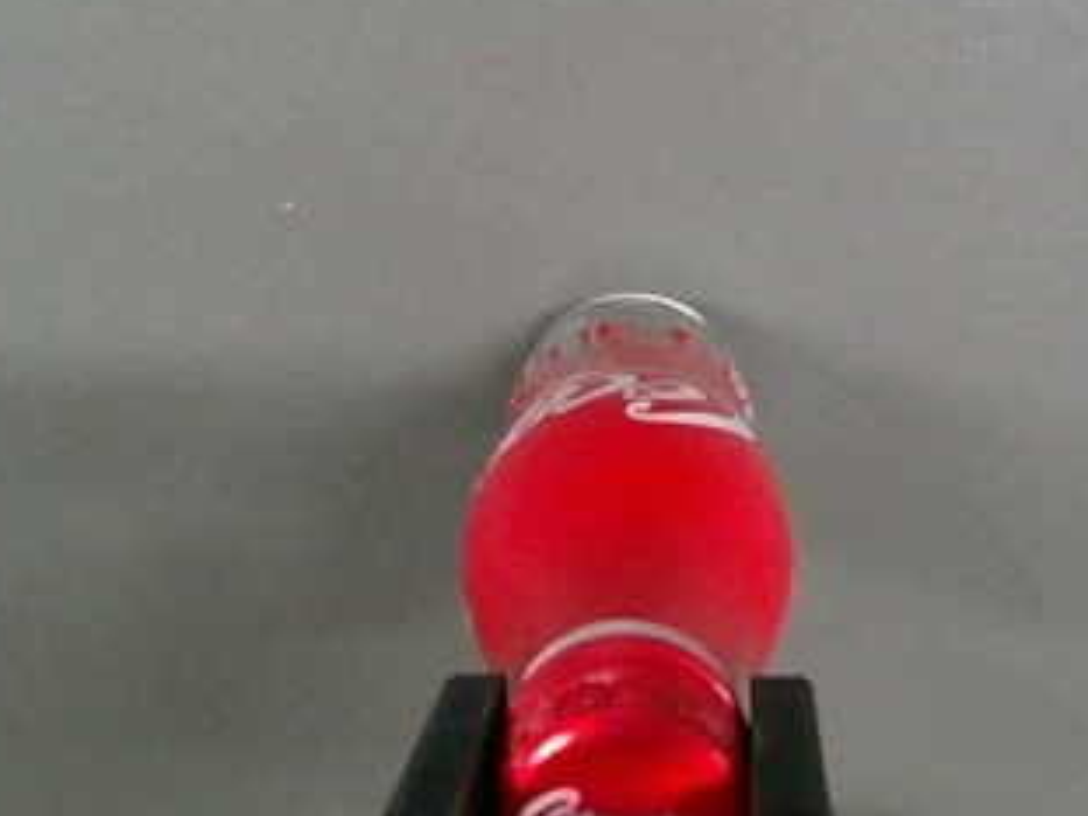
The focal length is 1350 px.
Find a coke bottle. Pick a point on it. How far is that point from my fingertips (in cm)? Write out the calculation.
Where the fingertips would meet: pixel (609, 753), depth ~ 15.5 cm
Coke bottle: pixel (627, 558), depth ~ 16.2 cm
Forward = object depth - fingertip depth = 16.2 - 15.5 = 0.7 cm
Right of the fingertips ~ 0.2 cm
Down from the fingertips ~ -2.1 cm
Straight-line distance = sqrt(forward**2 + right**2 + down**2) = sqrt(0.7**2 + 0.2**2 + (-2.1)**2) = 2.2 cm
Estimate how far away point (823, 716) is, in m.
0.35
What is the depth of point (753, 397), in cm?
33.3
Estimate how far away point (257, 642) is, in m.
0.33
